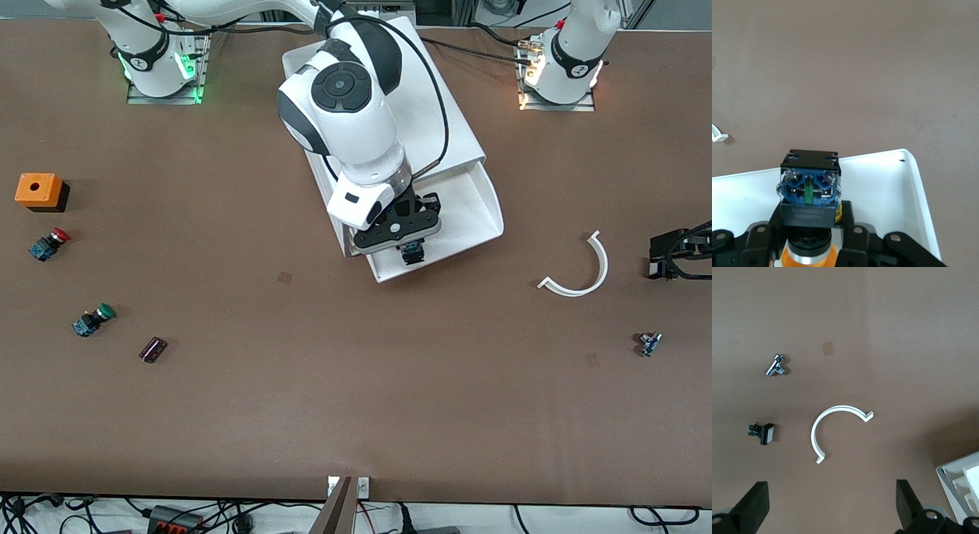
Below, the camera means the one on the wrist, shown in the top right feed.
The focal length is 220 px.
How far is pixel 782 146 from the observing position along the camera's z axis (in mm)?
451

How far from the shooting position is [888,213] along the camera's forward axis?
0.196 meters

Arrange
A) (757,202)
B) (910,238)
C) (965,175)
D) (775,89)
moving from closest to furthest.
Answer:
1. (910,238)
2. (757,202)
3. (965,175)
4. (775,89)

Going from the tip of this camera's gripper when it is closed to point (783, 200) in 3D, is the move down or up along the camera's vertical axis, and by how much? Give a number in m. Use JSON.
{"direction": "up", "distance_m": 0.020}

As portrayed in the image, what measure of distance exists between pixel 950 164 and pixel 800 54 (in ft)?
1.206

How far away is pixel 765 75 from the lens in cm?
47.4

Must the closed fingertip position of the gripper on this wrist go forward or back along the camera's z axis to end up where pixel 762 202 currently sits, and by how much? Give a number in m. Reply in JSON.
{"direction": "forward", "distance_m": 0.050}

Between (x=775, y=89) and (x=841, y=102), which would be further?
(x=775, y=89)

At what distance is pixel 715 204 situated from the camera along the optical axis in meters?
0.226

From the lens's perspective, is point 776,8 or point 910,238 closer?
point 910,238

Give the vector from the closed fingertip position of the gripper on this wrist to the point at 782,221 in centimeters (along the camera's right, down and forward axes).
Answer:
(-1.6, -0.7, -3.4)

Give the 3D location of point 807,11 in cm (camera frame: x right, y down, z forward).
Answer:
(-8.4, -26.8, 46.6)

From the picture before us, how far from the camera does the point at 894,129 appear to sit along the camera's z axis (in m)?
0.408

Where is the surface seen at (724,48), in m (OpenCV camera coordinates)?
(-0.295, -0.207, 0.503)

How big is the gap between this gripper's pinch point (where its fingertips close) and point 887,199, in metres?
0.068

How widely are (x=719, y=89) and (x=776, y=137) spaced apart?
0.197 m

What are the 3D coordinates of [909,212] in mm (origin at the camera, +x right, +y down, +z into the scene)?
(55, 67, 187)

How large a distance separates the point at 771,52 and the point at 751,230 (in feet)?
1.471

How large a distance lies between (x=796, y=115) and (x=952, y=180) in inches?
12.48

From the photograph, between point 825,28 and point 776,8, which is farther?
point 776,8

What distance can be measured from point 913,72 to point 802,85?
223 millimetres

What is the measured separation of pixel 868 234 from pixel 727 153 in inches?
18.16

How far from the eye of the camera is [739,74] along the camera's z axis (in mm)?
488

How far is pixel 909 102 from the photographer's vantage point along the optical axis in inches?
16.01

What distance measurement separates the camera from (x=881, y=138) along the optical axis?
41.1 centimetres

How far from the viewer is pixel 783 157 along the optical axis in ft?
1.472

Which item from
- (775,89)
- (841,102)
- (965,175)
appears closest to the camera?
(965,175)
